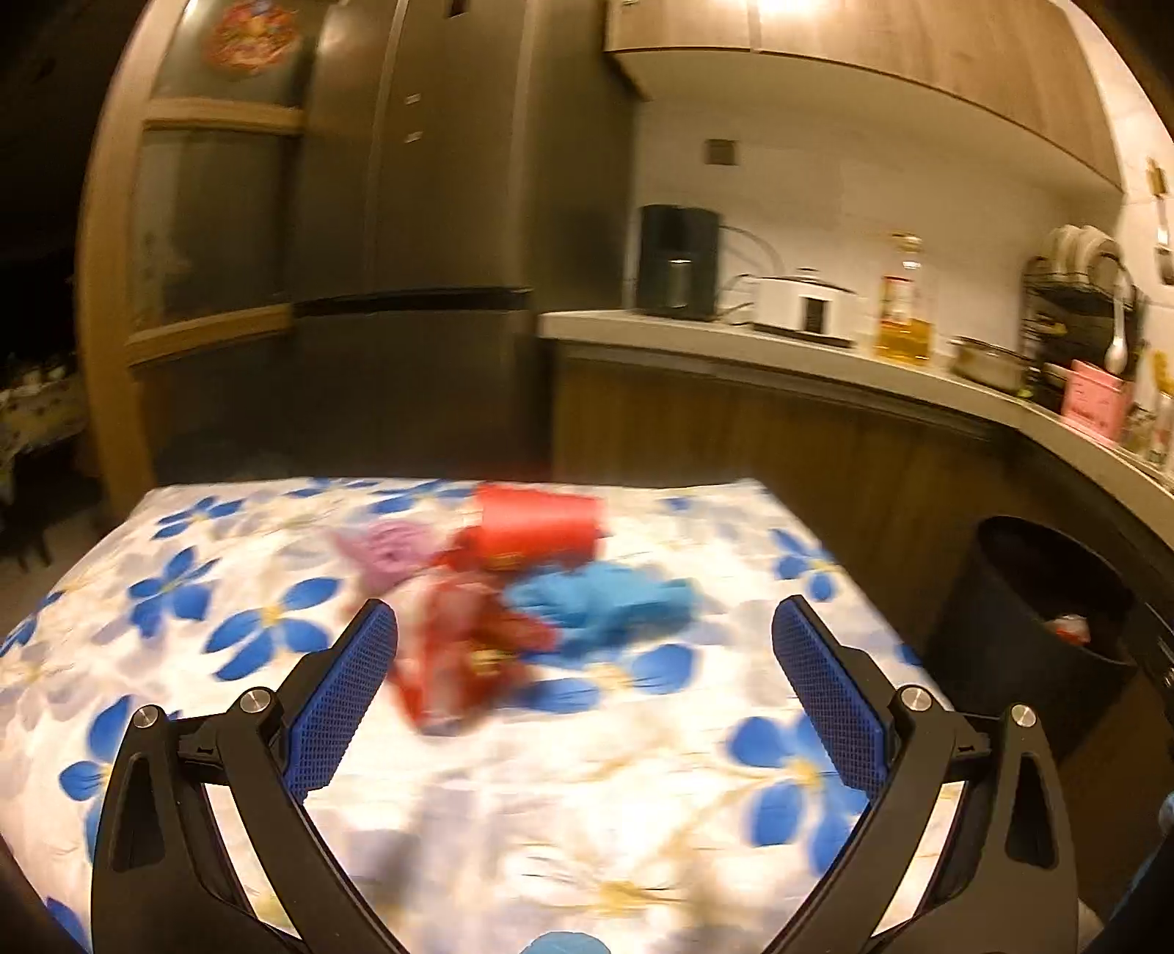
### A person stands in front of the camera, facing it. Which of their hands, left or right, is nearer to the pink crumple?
right

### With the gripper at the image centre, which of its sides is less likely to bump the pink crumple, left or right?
right

